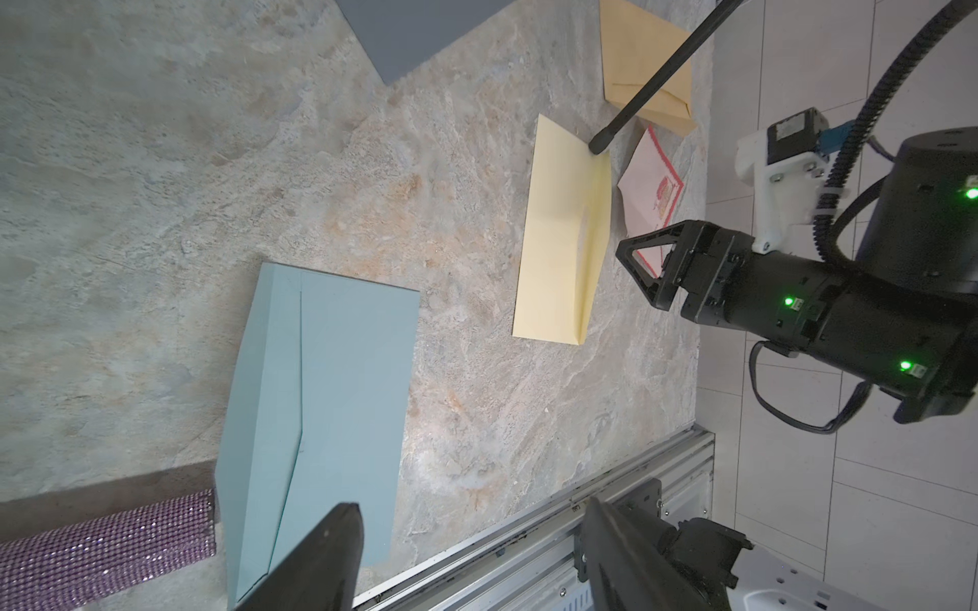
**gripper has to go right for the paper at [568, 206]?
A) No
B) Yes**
B)

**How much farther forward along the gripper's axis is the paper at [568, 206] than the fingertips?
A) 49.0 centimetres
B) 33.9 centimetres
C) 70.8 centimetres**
B)

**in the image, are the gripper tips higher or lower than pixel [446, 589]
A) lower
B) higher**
B)

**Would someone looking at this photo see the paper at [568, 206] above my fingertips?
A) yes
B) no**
A)

